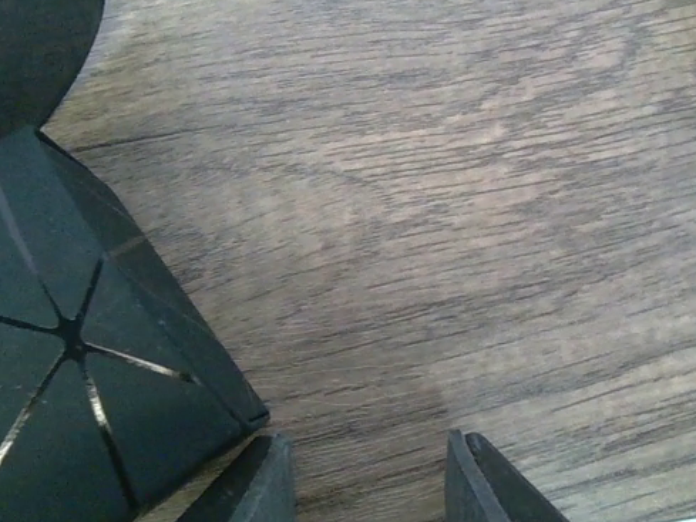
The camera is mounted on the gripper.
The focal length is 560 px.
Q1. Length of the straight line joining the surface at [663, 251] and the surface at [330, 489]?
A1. 78 millimeters

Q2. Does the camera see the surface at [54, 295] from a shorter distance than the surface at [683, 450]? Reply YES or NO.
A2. YES

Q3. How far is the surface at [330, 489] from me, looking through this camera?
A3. 98 millimeters

